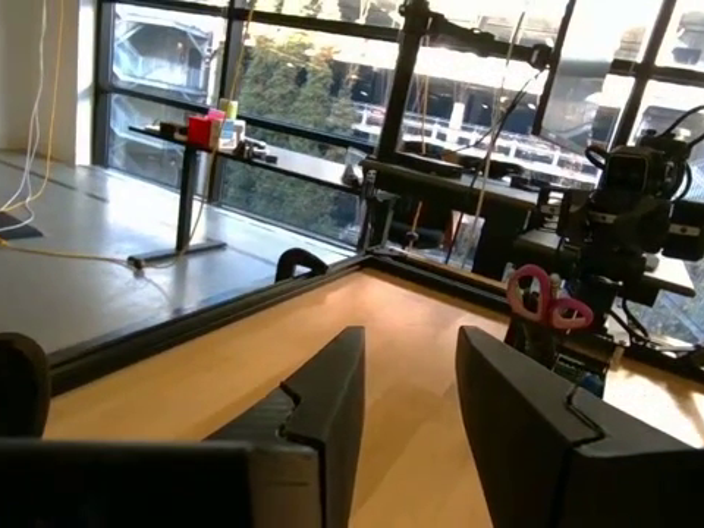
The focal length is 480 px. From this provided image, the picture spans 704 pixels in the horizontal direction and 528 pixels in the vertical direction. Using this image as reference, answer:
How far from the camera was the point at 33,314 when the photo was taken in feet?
6.660

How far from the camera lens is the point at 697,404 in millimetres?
572

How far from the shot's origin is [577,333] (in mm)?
669

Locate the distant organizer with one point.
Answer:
[568, 345]

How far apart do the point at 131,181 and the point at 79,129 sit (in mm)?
616

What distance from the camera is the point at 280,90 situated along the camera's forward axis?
11.883 feet

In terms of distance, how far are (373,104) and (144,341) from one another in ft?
10.328

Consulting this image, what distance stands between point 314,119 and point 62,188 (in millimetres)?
2122

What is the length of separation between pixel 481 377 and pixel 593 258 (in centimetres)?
63.4

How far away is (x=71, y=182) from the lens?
159.42 inches

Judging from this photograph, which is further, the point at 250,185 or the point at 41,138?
the point at 41,138

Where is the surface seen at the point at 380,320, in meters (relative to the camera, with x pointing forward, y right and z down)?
(0.629, 0.038, 0.075)

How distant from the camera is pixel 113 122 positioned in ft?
14.592

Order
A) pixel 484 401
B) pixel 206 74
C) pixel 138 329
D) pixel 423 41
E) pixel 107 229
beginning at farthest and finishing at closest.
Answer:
pixel 206 74
pixel 107 229
pixel 423 41
pixel 138 329
pixel 484 401

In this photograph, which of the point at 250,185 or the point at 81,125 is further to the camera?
the point at 81,125

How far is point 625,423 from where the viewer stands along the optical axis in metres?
0.062

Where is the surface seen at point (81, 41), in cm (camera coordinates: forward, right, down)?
(417.7, -235.7, -193.8)

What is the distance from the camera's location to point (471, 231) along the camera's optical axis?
3.526 feet
